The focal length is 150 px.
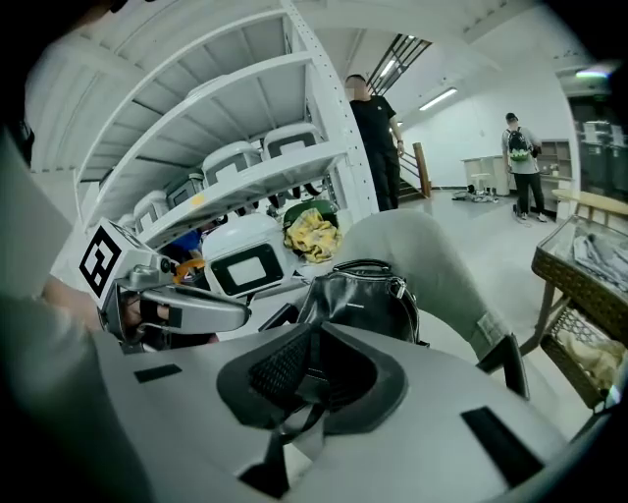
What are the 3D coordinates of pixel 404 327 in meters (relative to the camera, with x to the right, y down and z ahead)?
(0.170, 0.149, 0.241)

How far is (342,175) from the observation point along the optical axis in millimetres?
876

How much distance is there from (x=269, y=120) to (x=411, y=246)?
41.47 inches

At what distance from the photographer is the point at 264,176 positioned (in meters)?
0.452

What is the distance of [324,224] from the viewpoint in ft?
2.114

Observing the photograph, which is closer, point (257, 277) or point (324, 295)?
point (324, 295)

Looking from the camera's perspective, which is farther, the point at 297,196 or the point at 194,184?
the point at 297,196

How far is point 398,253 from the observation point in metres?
0.365

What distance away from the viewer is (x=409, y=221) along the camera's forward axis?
0.335 metres

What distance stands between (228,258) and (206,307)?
390 millimetres

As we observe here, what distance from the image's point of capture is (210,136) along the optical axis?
0.630m

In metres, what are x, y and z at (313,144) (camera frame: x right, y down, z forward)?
(-0.013, -0.515, 0.640)

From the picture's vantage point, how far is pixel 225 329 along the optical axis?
0.121 m

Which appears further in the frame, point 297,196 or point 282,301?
point 297,196

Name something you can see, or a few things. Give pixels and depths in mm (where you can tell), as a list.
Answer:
- bag [358, 300]: 329 mm
- strap [286, 433]

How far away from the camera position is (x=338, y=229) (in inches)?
26.26

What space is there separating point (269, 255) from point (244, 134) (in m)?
0.915

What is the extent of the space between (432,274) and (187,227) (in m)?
1.482
